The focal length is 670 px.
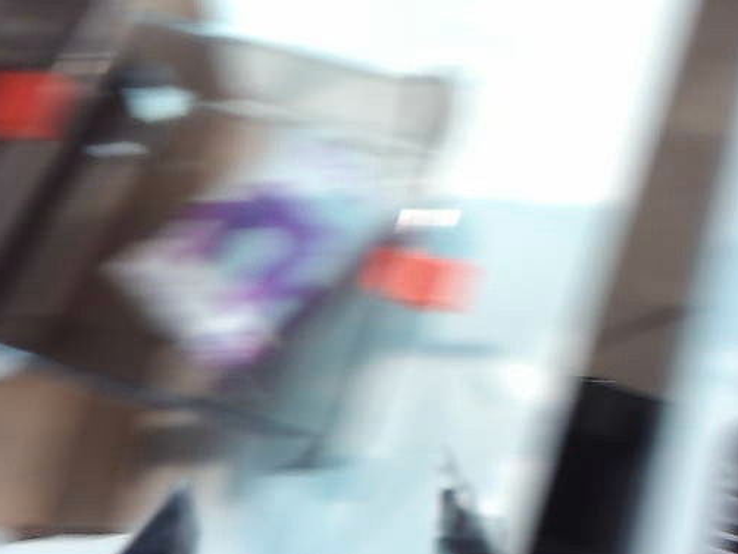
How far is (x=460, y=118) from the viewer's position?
1.190 ft

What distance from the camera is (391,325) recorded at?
325 millimetres

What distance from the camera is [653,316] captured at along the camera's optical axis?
1.096 meters

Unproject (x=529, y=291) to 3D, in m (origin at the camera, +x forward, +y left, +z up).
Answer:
(0.329, -0.080, -0.007)

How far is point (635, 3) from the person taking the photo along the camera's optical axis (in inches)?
15.12

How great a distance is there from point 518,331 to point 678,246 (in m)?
0.936

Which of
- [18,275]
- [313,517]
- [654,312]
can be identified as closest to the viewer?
[18,275]

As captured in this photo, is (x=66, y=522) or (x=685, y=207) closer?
(x=66, y=522)

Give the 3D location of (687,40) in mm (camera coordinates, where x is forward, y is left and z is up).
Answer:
(1269, -616, 458)

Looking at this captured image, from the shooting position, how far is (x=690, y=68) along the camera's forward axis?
1.249 metres

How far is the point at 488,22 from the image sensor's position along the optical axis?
0.383 m

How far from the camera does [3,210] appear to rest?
0.220m

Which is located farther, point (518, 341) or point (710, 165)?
point (710, 165)

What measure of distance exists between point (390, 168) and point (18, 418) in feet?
0.675

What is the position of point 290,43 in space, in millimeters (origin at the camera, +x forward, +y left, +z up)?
(382, 45, 135)

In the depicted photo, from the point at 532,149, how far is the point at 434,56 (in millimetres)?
79

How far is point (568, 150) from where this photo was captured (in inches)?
13.96

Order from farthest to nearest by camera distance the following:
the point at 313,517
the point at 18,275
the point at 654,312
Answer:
the point at 654,312 → the point at 313,517 → the point at 18,275

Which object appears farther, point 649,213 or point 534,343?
point 649,213

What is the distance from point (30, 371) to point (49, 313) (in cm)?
2.6

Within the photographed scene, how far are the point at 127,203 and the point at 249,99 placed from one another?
0.113m

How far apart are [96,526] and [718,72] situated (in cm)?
132.5

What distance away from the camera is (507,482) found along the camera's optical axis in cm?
30.0
